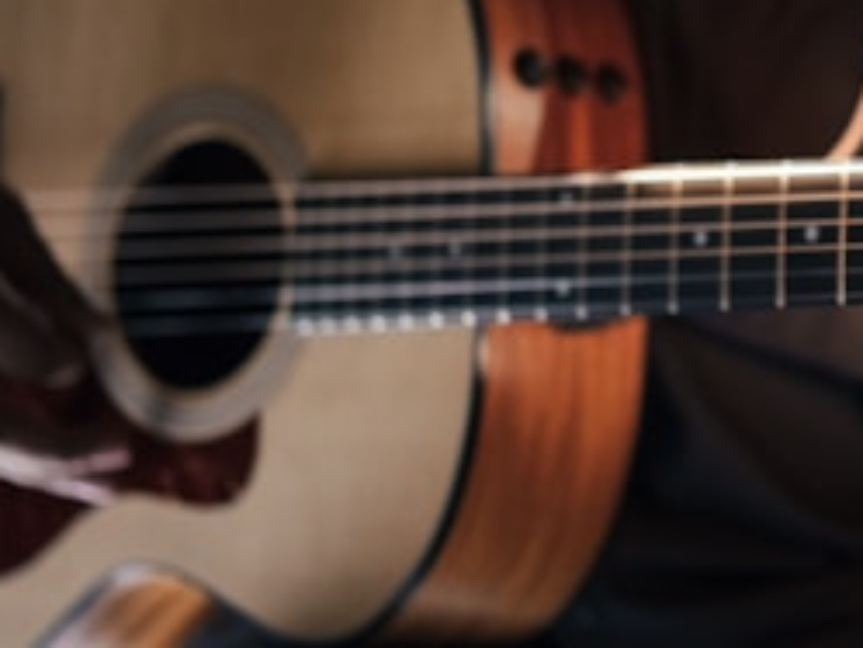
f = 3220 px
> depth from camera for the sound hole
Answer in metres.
1.27
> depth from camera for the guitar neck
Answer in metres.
1.13
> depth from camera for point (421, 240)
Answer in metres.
1.22
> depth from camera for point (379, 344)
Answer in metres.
1.23
